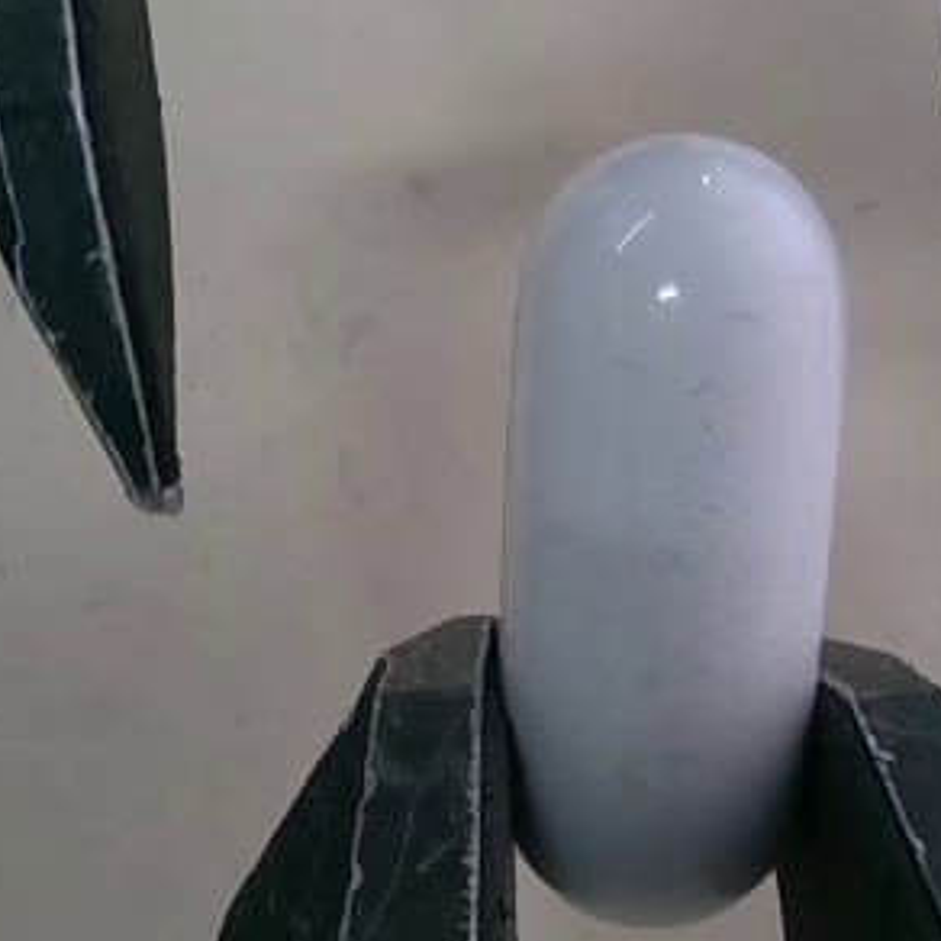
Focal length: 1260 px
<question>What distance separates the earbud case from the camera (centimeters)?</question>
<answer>7 centimetres.</answer>
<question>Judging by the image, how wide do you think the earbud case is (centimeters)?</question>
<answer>2 centimetres.</answer>
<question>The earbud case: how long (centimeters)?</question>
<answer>5 centimetres.</answer>
